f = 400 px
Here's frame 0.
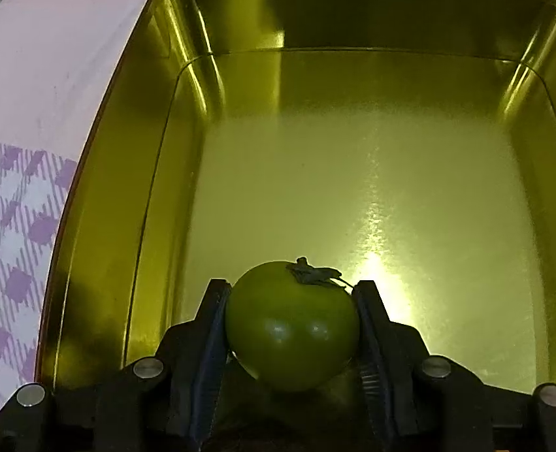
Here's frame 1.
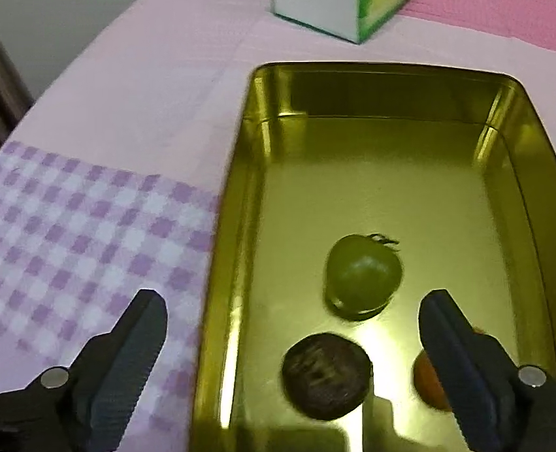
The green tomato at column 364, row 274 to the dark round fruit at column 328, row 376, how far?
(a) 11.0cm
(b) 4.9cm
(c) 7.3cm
(b) 4.9cm
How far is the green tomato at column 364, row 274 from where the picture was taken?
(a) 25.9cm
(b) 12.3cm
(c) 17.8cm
(c) 17.8cm
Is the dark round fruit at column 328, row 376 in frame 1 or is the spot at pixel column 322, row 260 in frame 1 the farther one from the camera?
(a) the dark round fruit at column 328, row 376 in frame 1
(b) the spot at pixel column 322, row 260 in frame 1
(b) the spot at pixel column 322, row 260 in frame 1
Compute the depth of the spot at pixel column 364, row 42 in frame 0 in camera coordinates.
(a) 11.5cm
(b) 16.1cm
(b) 16.1cm
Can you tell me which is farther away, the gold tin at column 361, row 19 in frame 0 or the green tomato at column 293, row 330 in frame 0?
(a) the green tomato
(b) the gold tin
(b) the gold tin
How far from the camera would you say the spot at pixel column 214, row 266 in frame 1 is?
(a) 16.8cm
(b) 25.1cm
(a) 16.8cm
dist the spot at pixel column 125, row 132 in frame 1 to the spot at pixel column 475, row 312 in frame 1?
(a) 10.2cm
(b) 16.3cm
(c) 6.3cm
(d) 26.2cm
(d) 26.2cm
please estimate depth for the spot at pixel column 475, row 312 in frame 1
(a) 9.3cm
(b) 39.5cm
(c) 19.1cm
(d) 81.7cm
(c) 19.1cm
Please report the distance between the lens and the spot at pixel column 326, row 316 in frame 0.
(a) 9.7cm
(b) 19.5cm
(a) 9.7cm
